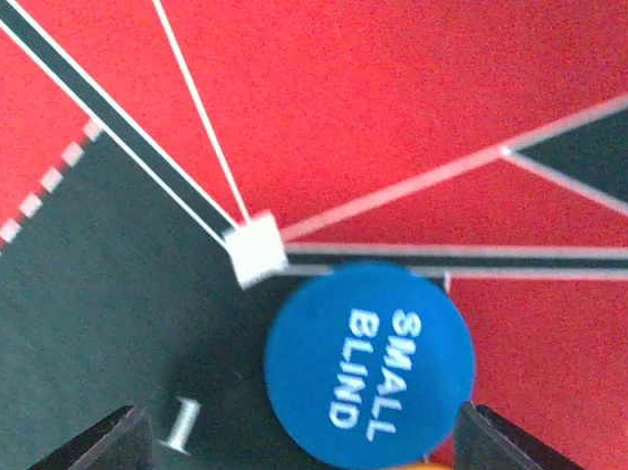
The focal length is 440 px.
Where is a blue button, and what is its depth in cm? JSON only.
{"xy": [369, 352], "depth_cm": 10.0}
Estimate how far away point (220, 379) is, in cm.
10.4
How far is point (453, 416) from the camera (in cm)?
10.2
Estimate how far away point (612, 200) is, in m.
0.103
